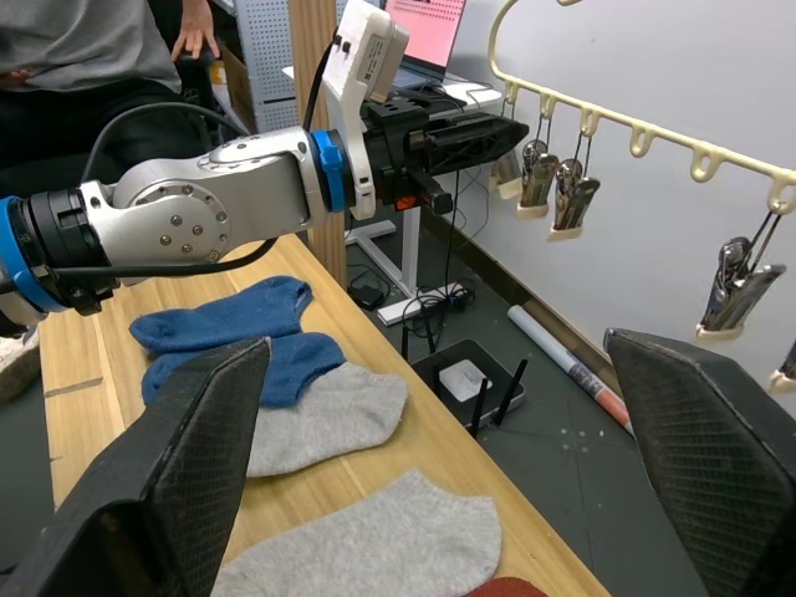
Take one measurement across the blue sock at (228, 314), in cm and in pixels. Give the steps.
Actual size: about 17.7 cm
Edge pixels: (131, 331), (310, 300)
Size in pixels = sqrt((310 - 131)^2 + (331 - 300)^2) = 182 px
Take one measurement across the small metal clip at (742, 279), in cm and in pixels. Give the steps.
Actual size: about 2.4 cm
Edge pixels: (719, 263), (763, 294)
Size in pixels = sqrt((763 - 719)^2 + (294 - 263)^2) = 54 px
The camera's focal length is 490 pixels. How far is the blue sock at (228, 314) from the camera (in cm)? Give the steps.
Distance from the camera = focal length * actual size / size in pixels = 490 * 17.7 / 182 = 47.7 cm
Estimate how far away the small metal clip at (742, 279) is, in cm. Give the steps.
Distance from the camera = focal length * actual size / size in pixels = 490 * 2.4 / 54 = 21.8 cm
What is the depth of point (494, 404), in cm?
112.3
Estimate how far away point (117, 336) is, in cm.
49.4
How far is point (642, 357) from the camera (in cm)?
8.9
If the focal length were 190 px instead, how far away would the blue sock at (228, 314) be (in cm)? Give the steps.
Distance from the camera = focal length * actual size / size in pixels = 190 * 17.7 / 182 = 18.5 cm
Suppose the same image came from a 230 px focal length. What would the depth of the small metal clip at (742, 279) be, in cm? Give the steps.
Distance from the camera = focal length * actual size / size in pixels = 230 * 2.4 / 54 = 10.2 cm
